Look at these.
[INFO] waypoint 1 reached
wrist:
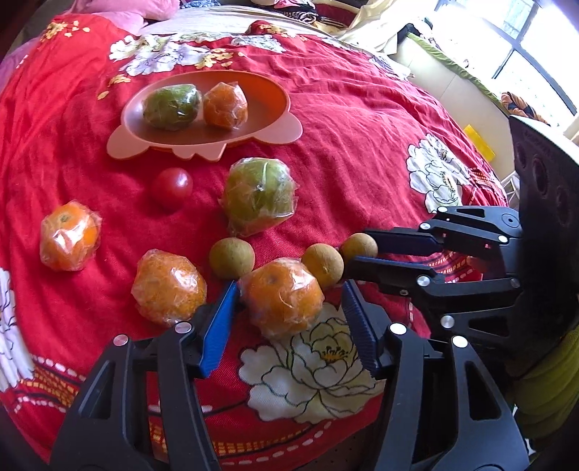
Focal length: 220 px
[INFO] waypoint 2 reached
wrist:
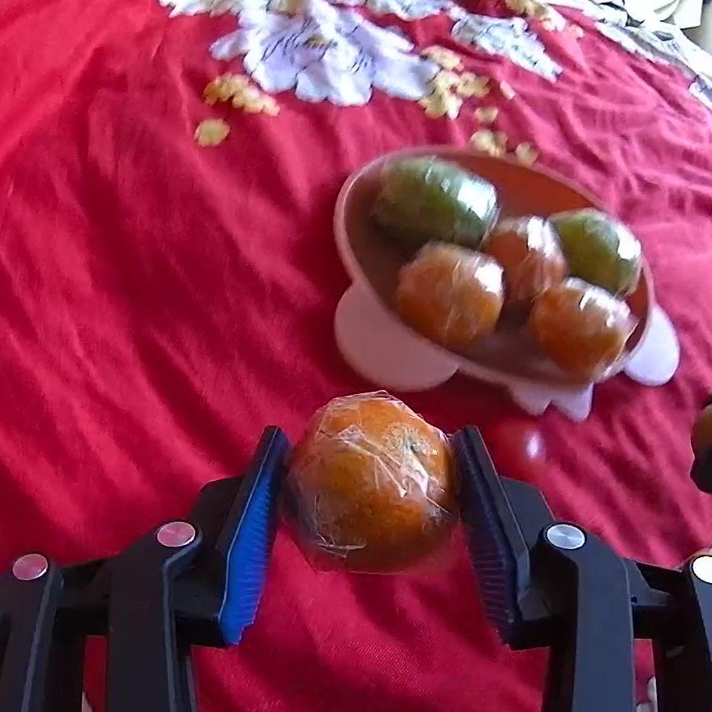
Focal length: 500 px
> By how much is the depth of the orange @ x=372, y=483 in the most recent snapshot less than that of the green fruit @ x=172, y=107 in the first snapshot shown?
0.047 m
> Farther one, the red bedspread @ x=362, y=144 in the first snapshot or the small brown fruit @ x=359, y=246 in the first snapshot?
The red bedspread
